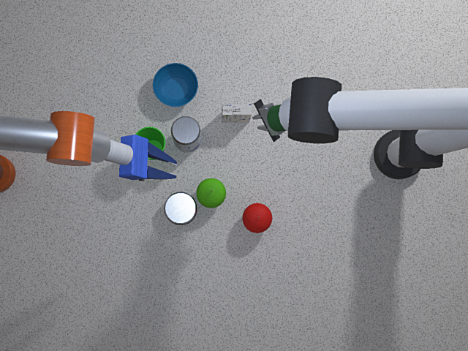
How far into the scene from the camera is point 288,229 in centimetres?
148.3

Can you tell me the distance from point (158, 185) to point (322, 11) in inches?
26.26

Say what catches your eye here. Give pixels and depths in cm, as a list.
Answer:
- box [236,112]: 143.6 cm

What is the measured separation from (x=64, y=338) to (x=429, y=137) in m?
1.012

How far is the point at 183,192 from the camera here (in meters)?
1.451

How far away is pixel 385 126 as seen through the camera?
1.064m

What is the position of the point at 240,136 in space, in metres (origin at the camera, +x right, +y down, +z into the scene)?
(0.019, -0.105, 1.513)

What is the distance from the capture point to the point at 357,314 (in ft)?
4.789

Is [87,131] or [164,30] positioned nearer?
[87,131]

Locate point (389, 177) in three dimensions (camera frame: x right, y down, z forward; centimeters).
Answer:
(41.8, 0.5, 150.9)

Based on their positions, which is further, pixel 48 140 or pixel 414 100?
pixel 414 100

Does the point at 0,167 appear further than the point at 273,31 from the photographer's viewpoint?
No

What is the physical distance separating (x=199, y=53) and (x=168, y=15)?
0.139 m

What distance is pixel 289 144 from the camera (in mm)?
1516

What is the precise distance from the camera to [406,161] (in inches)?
52.12

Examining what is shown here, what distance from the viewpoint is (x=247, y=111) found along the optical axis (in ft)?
4.719

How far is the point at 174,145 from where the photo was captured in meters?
1.501

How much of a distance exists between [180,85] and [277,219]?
1.463 feet
